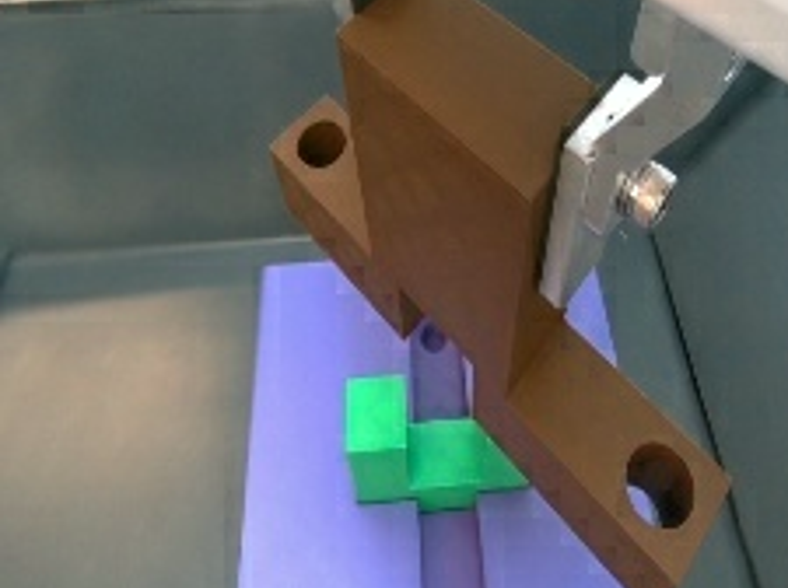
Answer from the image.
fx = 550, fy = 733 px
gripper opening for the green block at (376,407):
2.7 centimeters
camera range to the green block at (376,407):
27.3 centimeters
